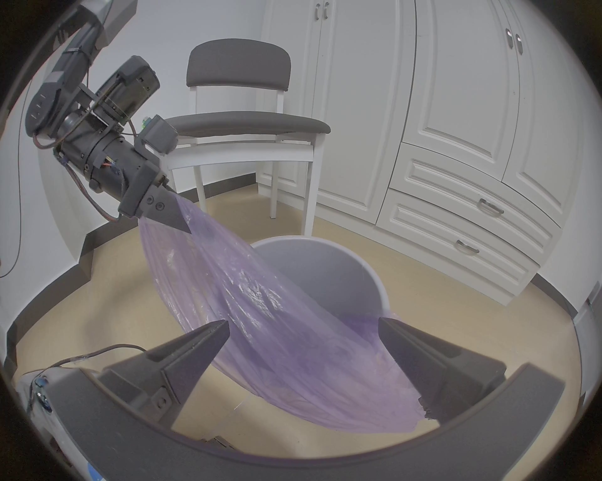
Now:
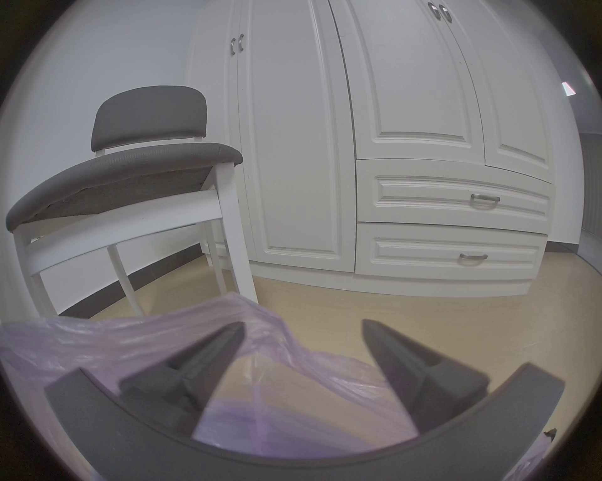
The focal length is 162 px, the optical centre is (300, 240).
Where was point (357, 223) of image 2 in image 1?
[388, 188]
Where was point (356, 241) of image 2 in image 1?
[383, 202]
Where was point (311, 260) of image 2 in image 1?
[346, 206]
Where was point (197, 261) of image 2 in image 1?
[249, 187]
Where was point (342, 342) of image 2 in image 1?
hidden
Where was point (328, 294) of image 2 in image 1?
[351, 235]
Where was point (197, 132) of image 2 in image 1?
[281, 87]
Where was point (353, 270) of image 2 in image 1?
[374, 223]
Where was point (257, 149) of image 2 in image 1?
[326, 110]
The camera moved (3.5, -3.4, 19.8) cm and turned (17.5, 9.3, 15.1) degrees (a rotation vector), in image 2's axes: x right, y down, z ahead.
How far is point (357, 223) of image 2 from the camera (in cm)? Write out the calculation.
Match in image 1: (388, 188)
Lens distortion: too large to triangulate
Depth ≈ 47.9 cm
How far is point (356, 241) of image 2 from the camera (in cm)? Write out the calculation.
Match in image 1: (383, 202)
Lens distortion: too large to triangulate
Depth ≈ 50.2 cm
